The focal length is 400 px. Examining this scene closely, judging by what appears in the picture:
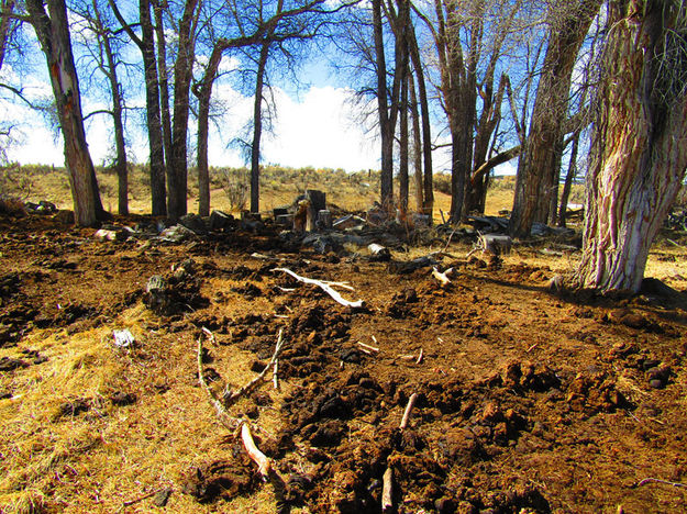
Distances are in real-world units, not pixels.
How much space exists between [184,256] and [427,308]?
15.9ft

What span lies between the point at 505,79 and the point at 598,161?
1069 centimetres

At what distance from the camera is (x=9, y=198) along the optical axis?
1277cm

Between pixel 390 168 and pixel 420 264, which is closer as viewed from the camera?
pixel 420 264

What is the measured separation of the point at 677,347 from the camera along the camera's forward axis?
3.77 meters

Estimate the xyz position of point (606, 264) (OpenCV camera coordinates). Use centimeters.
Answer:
(334, 9, 507)

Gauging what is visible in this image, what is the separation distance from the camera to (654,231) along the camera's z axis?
15.9 feet

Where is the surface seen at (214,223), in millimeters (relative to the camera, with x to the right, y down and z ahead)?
(-3371, -879, 10469)

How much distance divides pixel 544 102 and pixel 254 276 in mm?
5359

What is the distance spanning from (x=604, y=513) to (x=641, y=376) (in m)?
1.79

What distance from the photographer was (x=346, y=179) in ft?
114

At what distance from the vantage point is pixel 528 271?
6.45m

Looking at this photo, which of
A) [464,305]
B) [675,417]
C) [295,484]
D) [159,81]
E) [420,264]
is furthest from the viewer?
[159,81]

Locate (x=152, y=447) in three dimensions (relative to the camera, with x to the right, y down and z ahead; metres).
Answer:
(-1.26, 1.25, 2.62)

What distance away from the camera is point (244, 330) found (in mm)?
4387

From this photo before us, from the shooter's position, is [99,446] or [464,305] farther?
[464,305]

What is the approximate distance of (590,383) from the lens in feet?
10.2

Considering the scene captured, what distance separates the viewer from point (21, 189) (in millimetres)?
22141

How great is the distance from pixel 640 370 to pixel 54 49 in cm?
1292

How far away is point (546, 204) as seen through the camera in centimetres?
1082

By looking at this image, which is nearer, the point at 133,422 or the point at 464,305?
the point at 133,422

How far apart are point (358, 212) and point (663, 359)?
13392 millimetres

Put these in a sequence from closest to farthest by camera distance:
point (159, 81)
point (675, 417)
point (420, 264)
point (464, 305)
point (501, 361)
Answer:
1. point (675, 417)
2. point (501, 361)
3. point (464, 305)
4. point (420, 264)
5. point (159, 81)
